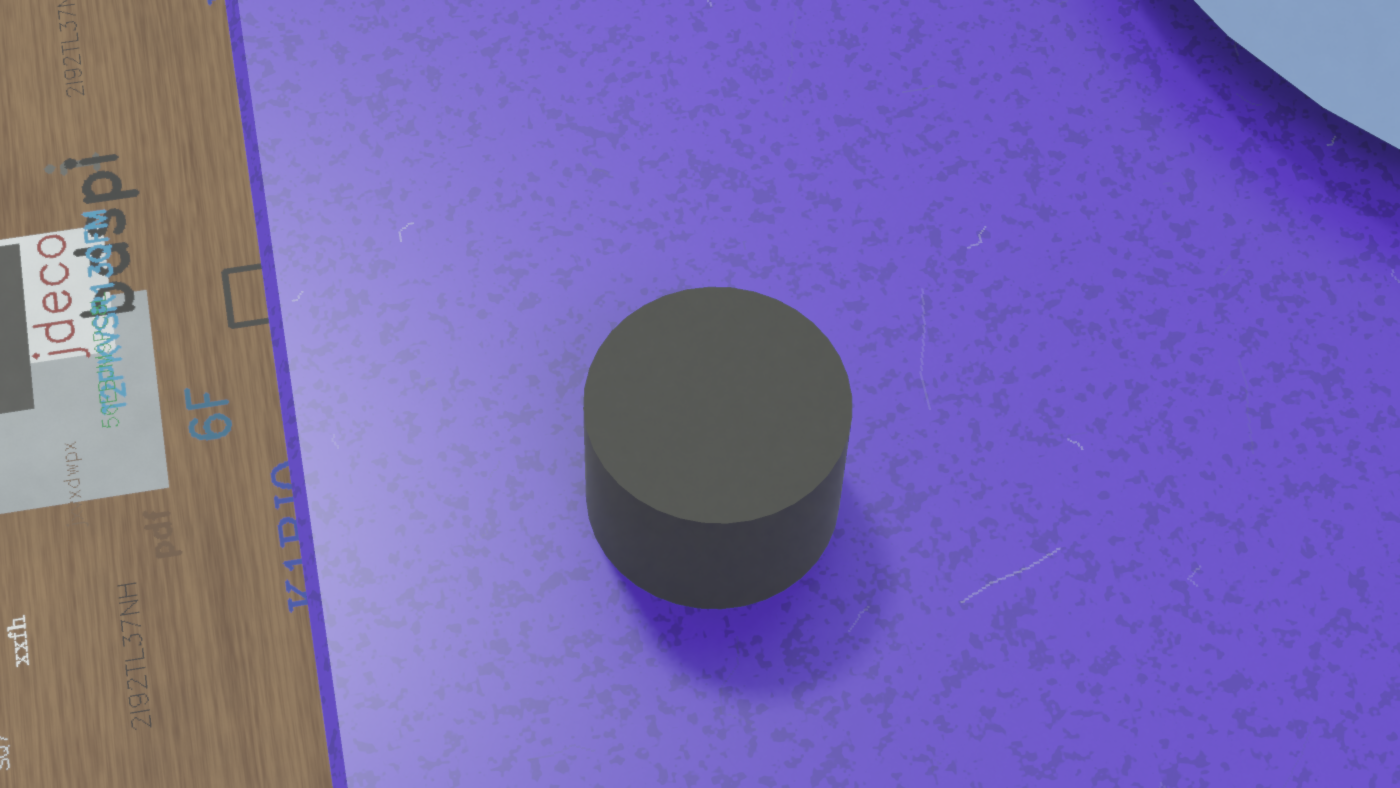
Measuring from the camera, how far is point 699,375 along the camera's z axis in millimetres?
379

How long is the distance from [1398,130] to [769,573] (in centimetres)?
11.4

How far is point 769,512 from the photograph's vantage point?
0.370 m

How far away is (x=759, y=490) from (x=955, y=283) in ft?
0.203

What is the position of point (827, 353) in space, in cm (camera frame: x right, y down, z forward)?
(1.7, -0.5, 38.1)

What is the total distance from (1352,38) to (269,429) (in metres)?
1.094

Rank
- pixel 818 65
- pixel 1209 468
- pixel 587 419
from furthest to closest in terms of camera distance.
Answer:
pixel 818 65 > pixel 1209 468 > pixel 587 419

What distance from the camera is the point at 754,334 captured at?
38.2 centimetres

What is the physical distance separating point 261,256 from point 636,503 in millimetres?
81

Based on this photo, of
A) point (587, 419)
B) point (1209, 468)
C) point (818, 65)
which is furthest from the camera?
point (818, 65)

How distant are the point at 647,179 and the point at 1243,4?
0.092 metres

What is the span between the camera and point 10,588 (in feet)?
4.675

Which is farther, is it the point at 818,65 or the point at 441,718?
the point at 818,65

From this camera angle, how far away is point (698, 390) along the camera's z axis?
1.241 ft

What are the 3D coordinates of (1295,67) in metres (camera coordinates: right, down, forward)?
(0.087, -0.047, 0.420)

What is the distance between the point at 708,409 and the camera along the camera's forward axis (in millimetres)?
377

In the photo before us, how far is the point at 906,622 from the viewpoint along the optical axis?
392 mm

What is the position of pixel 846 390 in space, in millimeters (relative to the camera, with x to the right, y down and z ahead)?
(19, 0, 379)

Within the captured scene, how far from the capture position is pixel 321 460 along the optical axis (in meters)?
0.402

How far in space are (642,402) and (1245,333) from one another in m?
0.094

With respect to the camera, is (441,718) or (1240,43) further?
(1240,43)

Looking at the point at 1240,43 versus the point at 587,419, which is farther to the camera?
the point at 1240,43

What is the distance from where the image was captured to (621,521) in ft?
1.247
